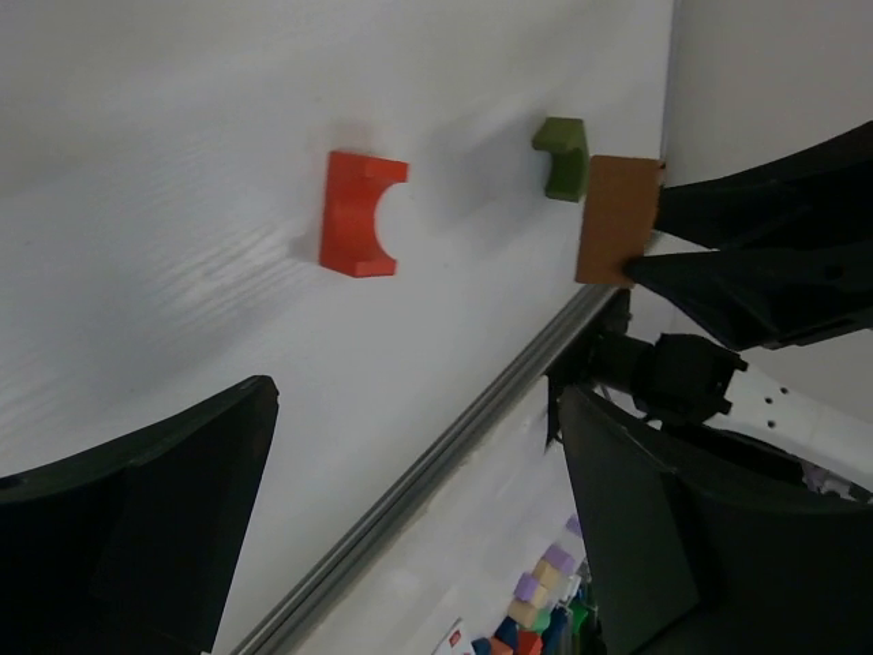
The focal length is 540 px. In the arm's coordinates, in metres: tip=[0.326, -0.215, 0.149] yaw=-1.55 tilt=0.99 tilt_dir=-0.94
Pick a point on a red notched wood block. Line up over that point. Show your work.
Red notched wood block: pixel (359, 178)
Going straight down, the gripper lands at: (177, 295)
Offset right in the picture ≈ 0.086 m
Offset up in the picture ≈ 0.044 m
Picture right, in the arm's axes = (cos(yaw), sin(yaw)) = (cos(-1.55), sin(-1.55)) = (0.021, -1.000)
Picture up, in the arm's axes = (-sin(yaw), cos(yaw)) = (1.000, 0.021)
Move = offset right × picture right + offset up × picture up = 0.086 × (0.021, -1.000) + 0.044 × (1.000, 0.021) = (0.046, -0.085) m
New position = tip + move = (0.326, -0.215) + (0.046, -0.085) = (0.372, -0.300) m
Distance to move = √(0.046² + (-0.085)²) = 0.097 m
Already lined up (within 0.02 m)? 0.097 ≥ 0.02, so no
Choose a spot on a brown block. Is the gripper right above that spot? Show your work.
Brown block: pixel (619, 214)
Going straight down, the gripper lands at: (177, 295)
Offset right in the picture ≈ 0.132 m
Offset up in the picture ≈ 0.033 m
Picture right, in the arm's axes = (cos(yaw), sin(yaw)) = (cos(-1.55), sin(-1.55)) = (0.021, -1.000)
Picture up, in the arm's axes = (-sin(yaw), cos(yaw)) = (1.000, 0.021)
Move = offset right × picture right + offset up × picture up = 0.132 × (0.021, -1.000) + 0.033 × (1.000, 0.021) = (0.036, -0.131) m
New position = tip + move = (0.326, -0.215) + (0.036, -0.131) = (0.362, -0.346) m
Distance to move = √(0.036² + (-0.131)²) = 0.136 m
Lined up (within 0.02 m)? 0.136 ≥ 0.02, so no
